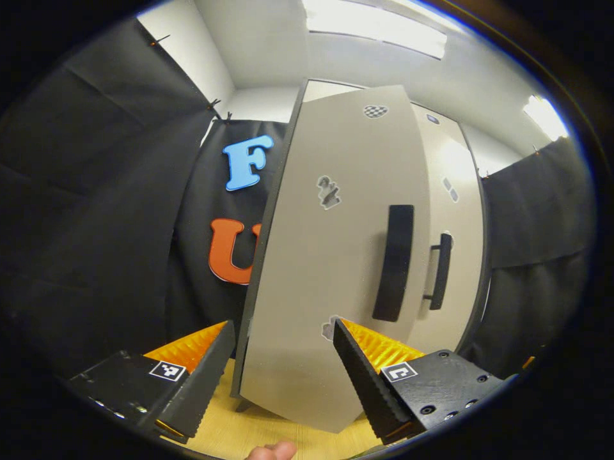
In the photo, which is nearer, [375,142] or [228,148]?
[375,142]

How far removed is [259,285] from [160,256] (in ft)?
2.12

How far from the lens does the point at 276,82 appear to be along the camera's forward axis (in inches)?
59.86

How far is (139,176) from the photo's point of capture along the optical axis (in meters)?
0.55

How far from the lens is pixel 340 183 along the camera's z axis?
0.34 m

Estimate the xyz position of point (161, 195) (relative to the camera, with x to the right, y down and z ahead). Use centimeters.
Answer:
(-61.1, -17.1, 69.6)

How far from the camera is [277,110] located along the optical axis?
1458 millimetres

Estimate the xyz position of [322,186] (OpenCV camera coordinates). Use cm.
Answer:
(2.8, -8.8, 35.9)

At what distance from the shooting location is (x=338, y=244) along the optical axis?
326mm

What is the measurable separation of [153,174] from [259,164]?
528 mm

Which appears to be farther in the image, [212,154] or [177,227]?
[212,154]

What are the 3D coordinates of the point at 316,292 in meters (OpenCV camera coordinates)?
(0.018, 0.117, 0.323)

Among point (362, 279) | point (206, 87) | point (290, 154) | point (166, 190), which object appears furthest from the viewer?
point (206, 87)

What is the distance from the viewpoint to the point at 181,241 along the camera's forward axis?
2.698ft

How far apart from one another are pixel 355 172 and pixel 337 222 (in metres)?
0.10

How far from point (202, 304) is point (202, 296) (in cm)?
4.3

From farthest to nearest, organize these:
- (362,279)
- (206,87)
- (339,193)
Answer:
(206,87), (339,193), (362,279)

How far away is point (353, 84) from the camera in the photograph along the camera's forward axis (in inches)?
19.15

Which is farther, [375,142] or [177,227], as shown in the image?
[177,227]

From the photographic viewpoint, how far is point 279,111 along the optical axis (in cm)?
145.8

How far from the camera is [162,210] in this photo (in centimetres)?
70.9

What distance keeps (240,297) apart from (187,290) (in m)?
0.26

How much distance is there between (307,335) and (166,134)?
0.98 metres
